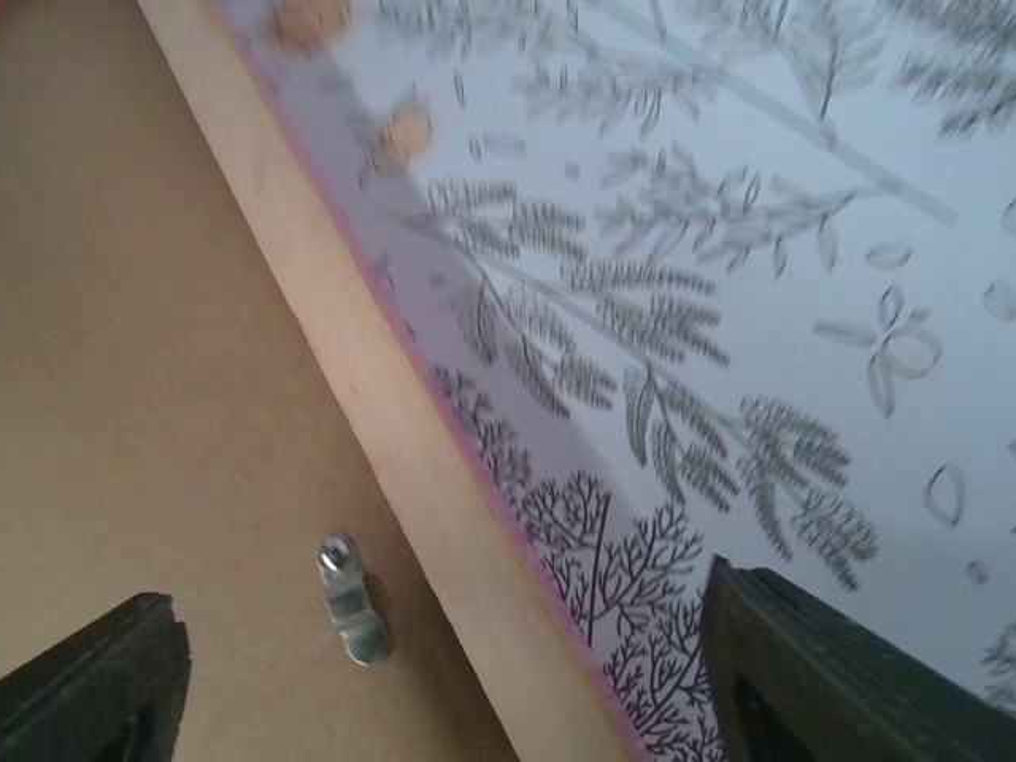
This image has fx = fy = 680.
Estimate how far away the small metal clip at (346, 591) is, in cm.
11.7
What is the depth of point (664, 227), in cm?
13.0
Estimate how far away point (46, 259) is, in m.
0.161
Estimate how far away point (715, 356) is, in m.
0.122
